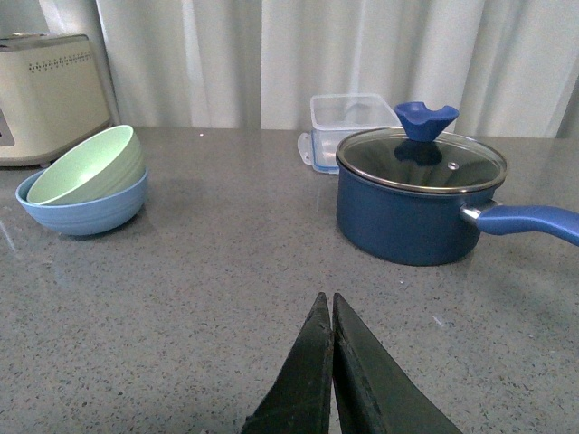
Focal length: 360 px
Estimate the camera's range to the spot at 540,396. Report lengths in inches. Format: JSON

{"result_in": 9.5}

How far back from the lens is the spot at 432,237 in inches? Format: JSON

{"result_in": 13.2}

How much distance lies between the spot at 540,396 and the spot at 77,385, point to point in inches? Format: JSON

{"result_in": 12.5}

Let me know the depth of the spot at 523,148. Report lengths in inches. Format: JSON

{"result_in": 26.0}

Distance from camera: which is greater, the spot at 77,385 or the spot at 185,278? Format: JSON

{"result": "spot at 185,278"}

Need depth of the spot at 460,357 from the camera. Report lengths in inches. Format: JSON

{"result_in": 10.5}

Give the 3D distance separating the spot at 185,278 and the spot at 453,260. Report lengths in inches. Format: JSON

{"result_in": 10.5}

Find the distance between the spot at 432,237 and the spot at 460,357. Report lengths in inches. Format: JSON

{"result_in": 4.4}

